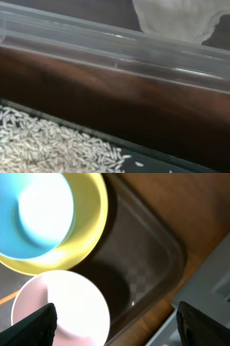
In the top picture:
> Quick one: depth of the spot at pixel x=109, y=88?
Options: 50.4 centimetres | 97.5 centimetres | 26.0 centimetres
26.0 centimetres
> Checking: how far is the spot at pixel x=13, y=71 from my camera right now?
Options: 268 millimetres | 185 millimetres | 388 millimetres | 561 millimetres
268 millimetres
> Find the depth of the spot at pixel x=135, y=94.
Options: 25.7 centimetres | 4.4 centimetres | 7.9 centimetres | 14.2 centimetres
25.7 centimetres
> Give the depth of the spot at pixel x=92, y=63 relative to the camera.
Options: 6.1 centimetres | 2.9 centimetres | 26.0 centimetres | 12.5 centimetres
26.0 centimetres
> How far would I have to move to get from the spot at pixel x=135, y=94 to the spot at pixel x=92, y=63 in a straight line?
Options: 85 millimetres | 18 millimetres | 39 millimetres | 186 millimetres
39 millimetres
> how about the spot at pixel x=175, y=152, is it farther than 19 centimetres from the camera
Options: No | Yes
Yes
